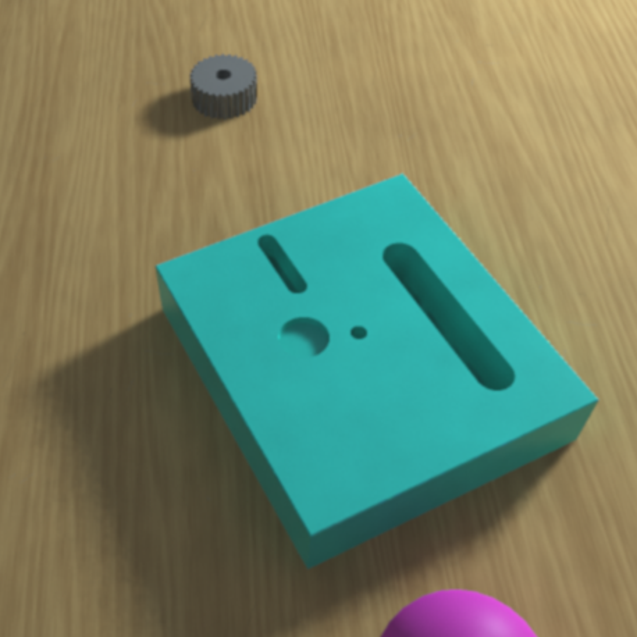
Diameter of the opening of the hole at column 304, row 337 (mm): 21
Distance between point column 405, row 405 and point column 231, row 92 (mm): 226
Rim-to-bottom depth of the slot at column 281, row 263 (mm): 14
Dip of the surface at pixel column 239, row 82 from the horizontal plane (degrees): 2
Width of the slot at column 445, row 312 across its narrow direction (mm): 16
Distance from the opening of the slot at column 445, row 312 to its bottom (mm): 24
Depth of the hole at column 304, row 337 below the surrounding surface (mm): 4
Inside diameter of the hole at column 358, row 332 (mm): 7
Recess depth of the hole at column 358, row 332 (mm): 5
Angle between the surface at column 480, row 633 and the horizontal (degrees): 13
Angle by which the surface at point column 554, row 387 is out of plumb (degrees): 90
